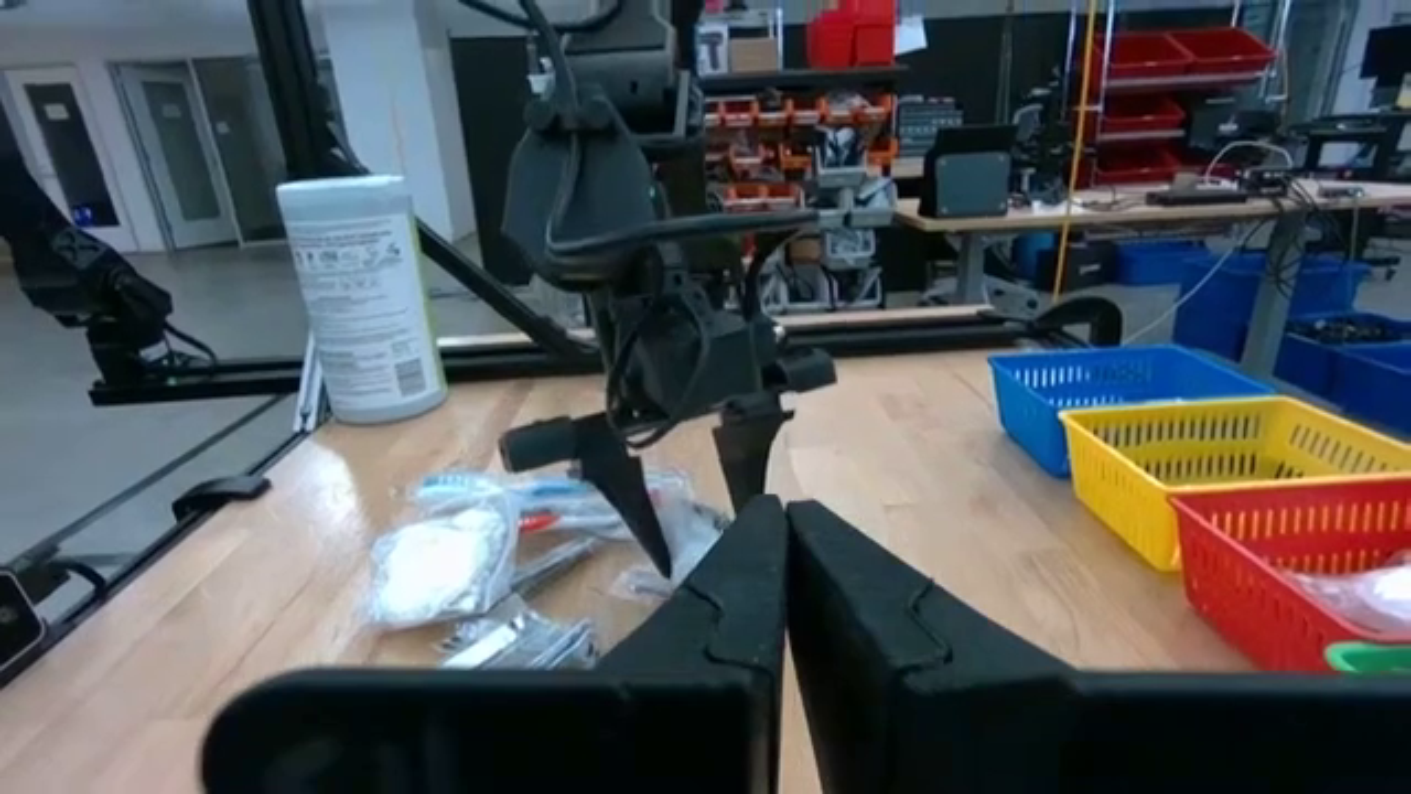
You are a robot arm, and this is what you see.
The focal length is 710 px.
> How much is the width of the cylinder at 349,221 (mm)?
~95 mm
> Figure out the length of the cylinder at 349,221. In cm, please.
~21 cm
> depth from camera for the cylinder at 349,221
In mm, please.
~582 mm
